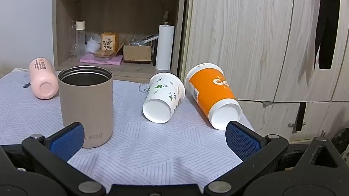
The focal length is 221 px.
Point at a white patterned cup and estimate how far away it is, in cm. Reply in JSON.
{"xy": [164, 101], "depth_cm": 36.2}
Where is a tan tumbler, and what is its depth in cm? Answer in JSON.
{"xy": [86, 105], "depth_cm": 26.7}
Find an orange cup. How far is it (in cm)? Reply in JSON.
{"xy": [212, 95], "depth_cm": 38.3}
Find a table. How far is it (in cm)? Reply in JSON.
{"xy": [163, 152], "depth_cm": 30.7}
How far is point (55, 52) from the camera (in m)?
0.81
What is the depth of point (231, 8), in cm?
67.3
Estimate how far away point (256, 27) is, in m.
0.69
